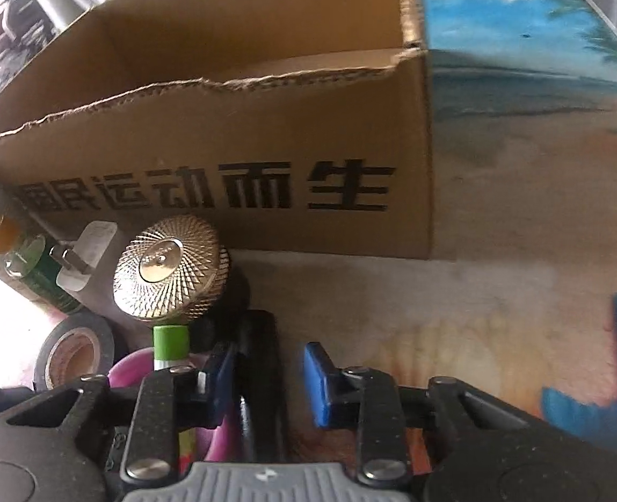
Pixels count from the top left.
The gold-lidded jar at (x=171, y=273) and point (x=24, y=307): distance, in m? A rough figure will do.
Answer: 0.18 m
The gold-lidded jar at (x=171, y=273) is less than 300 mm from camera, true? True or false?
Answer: true
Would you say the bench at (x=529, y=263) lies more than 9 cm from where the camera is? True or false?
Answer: true
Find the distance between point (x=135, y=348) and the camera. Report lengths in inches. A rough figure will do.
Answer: 8 in
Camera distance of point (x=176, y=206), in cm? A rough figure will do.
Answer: 20 cm
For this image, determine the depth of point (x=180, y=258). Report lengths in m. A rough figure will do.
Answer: 0.17 m
